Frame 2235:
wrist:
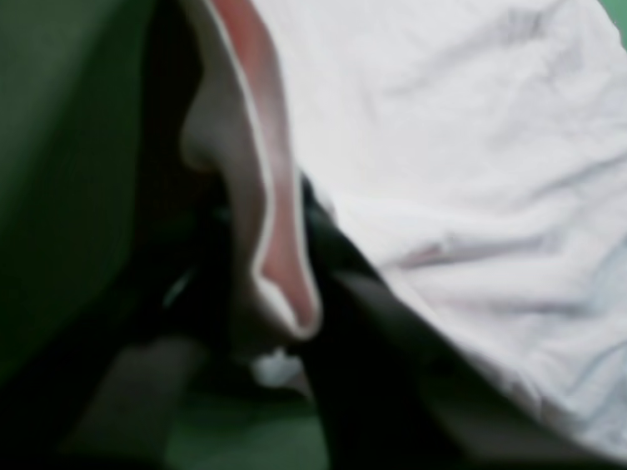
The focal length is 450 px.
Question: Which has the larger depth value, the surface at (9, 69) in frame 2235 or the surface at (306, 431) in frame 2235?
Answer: That's the surface at (306, 431) in frame 2235.

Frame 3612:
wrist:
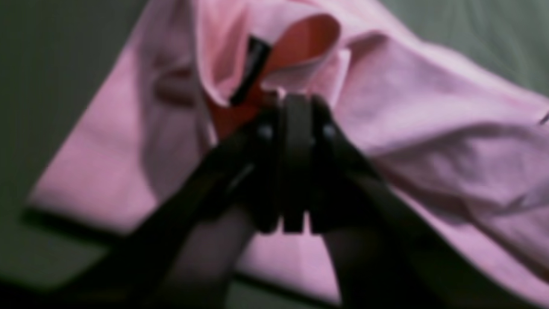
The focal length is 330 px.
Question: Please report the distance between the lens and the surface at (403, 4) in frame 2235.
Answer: Depth: 28.1 cm.

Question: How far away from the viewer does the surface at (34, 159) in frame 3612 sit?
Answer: 12.6 cm from the camera.

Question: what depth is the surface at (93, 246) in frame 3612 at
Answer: It's 13.2 cm away.

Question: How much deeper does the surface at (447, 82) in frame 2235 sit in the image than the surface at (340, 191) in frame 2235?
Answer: The surface at (447, 82) in frame 2235 is farther by 6.5 cm.

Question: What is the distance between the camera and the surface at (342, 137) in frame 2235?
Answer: I'd estimate 25.0 cm.

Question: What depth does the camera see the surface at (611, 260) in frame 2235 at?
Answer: The camera is 51.0 cm from the surface at (611, 260) in frame 2235.

